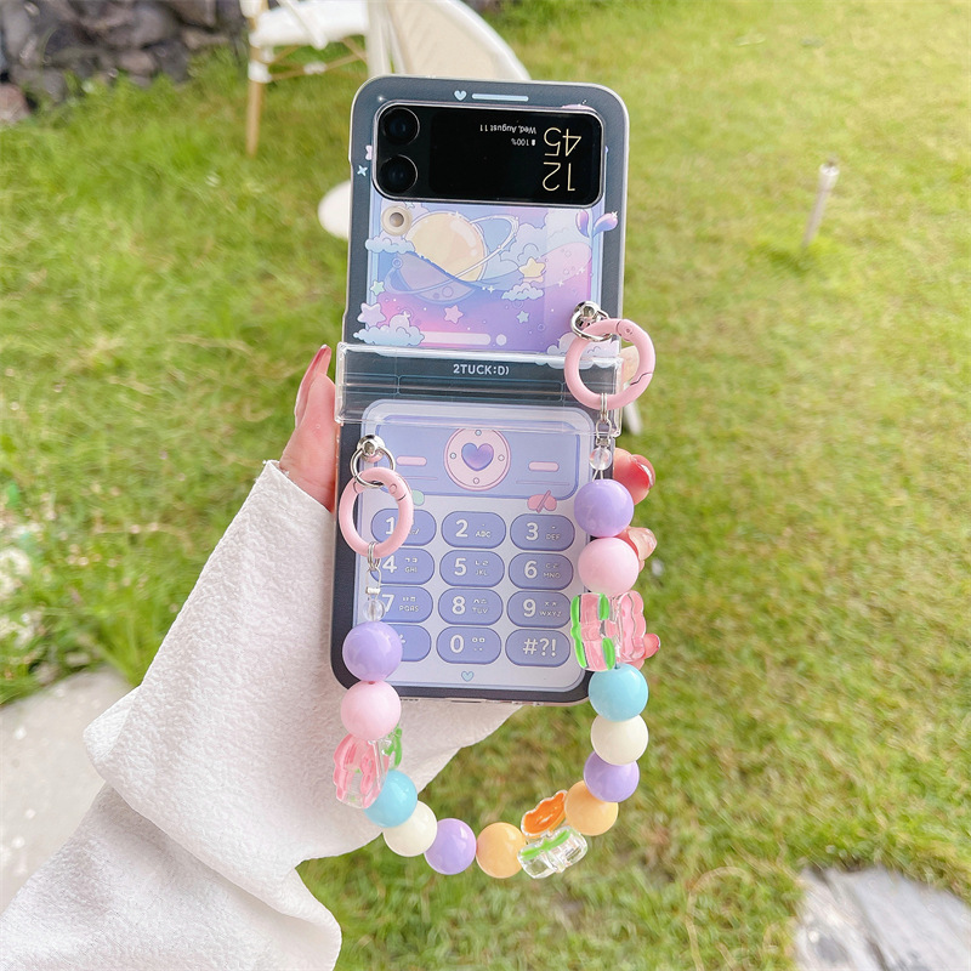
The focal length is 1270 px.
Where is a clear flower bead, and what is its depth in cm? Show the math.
Location: (552, 852)
Edges: (522, 867), (584, 839)
Apparent size = √((584 - 522)² + (867 - 839)²) = 68 px
Actual size ≈ 2.0 cm
Distance = focal length · actual size / apparent size = 1270 · 2.0 / 68 = 37.4 cm
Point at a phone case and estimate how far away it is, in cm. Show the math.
Location: (477, 407)
Edges: (467, 698), (482, 81)
Apparent size = √((482 - 467)² + (698 - 81)²) = 617 px
Actual size ≈ 16.9 cm
Distance = focal length · actual size / apparent size = 1270 · 16.9 / 617 = 34.8 cm
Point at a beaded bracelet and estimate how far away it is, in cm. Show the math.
Location: (591, 639)
Edges: (441, 872), (630, 323)
Apparent size = √((630 - 441)² + (872 - 323)²) = 581 px
Actual size ≈ 15.6 cm
Distance = focal length · actual size / apparent size = 1270 · 15.6 / 581 = 34.1 cm
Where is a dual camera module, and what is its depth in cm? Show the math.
Location: (398, 137)
Edges: (396, 194), (399, 107)
Apparent size = √((399 - 396)² + (194 - 107)²) = 87 px
Actual size ≈ 2.4 cm
Distance = focal length · actual size / apparent size = 1270 · 2.4 / 87 = 35.0 cm
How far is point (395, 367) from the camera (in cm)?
34.3
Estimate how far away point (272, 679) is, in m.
0.34
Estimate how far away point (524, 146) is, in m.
0.35
